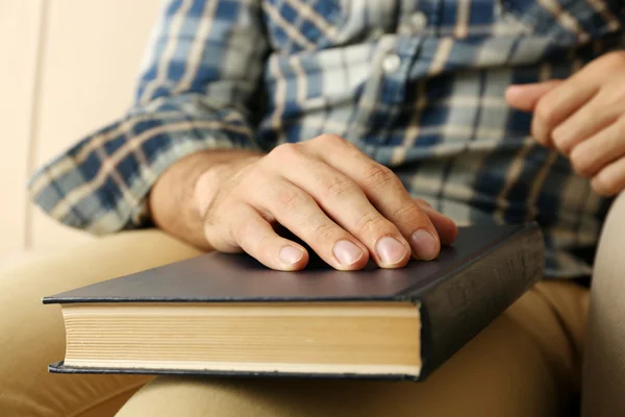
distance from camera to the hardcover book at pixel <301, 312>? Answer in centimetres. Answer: 43.4 cm
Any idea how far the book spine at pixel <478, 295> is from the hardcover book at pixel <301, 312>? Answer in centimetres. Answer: 8.7 cm
